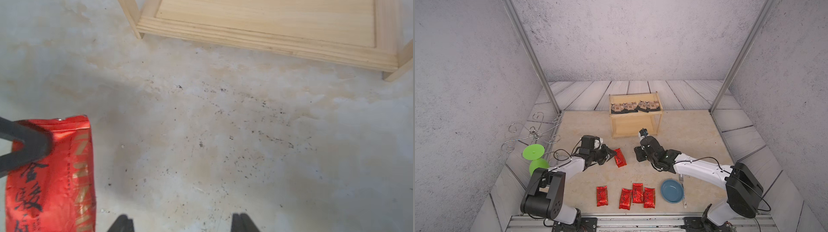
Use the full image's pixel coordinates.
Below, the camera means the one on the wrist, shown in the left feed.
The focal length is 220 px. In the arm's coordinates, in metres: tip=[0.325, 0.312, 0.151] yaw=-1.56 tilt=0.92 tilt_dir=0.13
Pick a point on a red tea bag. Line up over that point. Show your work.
Red tea bag: at (51, 189)
Where the gripper would land: (207, 211)
Error right in the image ≈ -0.095 m
Error up in the image ≈ 0.013 m
Image right, in the arm's axes = (cos(yaw), sin(yaw)) = (cos(-1.56), sin(-1.56)) = (0.011, -1.000)
Image up, in the arm's axes = (-sin(yaw), cos(yaw)) = (1.000, 0.011)
Move = error right · image right + error up · image up = -0.095 · (0.011, -1.000) + 0.013 · (1.000, 0.011) = (0.012, 0.095) m
Target = tip + move = (0.325, 0.312) + (0.012, 0.095) = (0.337, 0.407) m
Length of the move = √(0.012² + 0.095²) = 0.096 m
Lined up to begin with (within 0.02 m)? 0.096 ≥ 0.02, so no
